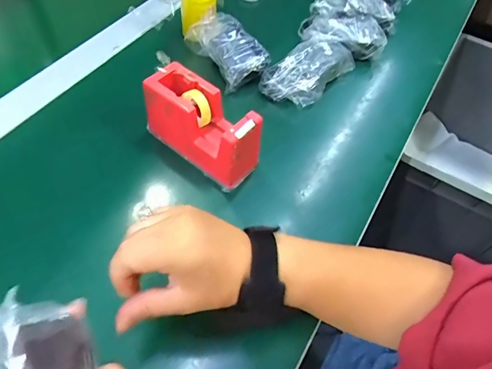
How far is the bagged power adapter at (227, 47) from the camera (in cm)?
54.6
